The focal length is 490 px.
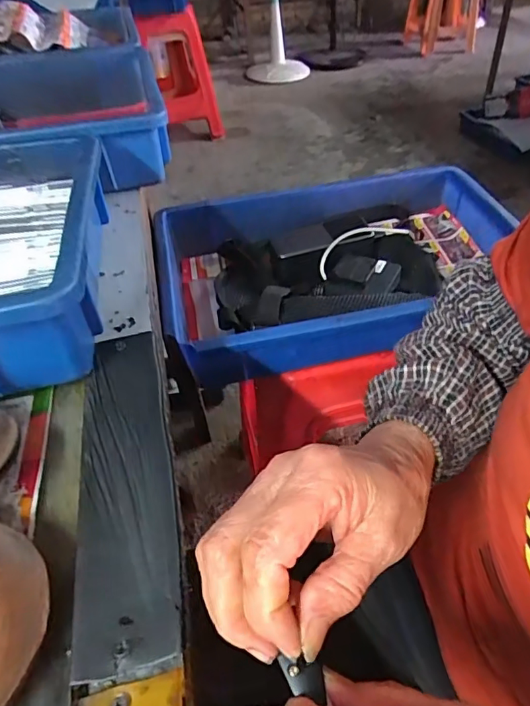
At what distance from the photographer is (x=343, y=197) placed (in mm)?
699

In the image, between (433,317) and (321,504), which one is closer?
(321,504)

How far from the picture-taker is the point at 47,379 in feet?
1.100

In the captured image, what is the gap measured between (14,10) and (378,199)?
0.657m

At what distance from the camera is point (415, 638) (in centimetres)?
31.2

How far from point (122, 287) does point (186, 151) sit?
2.055 metres

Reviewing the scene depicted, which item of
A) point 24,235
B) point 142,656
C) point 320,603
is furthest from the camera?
point 24,235

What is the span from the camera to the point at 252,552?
0.178 m

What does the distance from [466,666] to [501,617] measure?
4.4cm

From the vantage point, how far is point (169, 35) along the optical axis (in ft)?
6.924

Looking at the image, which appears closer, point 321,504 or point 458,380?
point 321,504

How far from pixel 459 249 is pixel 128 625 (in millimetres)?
617

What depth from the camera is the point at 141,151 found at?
54.7 cm

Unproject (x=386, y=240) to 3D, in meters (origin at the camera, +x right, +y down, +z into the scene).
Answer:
(0.161, -0.146, 0.638)

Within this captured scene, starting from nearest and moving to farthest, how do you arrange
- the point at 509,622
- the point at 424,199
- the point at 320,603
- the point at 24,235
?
the point at 320,603
the point at 509,622
the point at 24,235
the point at 424,199

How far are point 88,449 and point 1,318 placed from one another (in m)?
0.087

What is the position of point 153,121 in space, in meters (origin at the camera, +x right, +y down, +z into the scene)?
(-0.110, -0.232, 0.522)

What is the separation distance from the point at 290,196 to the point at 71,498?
20.40 inches

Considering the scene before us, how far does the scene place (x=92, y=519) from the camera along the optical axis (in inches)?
10.48

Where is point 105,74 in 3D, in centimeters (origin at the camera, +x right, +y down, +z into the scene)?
(-22.2, -39.3, 74.6)

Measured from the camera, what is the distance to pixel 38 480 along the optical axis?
296 millimetres

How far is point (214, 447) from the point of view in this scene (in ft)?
3.595

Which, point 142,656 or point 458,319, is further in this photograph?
point 458,319
